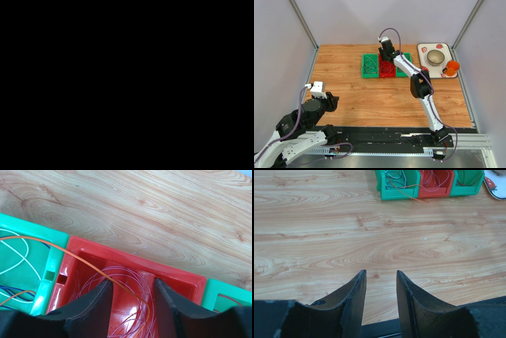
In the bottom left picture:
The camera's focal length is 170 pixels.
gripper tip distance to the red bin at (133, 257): 2.6 centimeters
